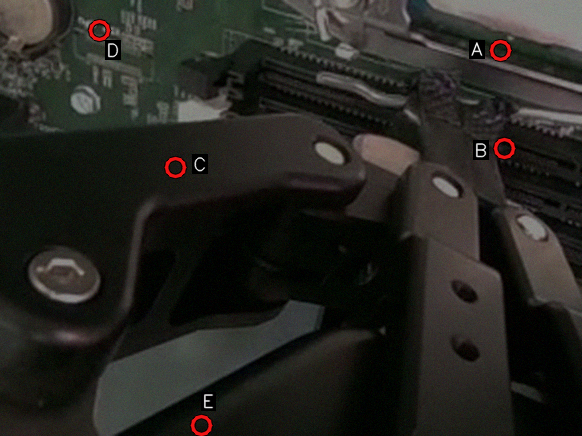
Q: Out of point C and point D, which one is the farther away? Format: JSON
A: {"result": "point D"}
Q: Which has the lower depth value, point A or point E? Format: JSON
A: {"result": "point E"}
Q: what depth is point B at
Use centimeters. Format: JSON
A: {"result_cm": 16}
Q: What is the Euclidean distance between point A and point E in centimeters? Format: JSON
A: {"result_cm": 10}
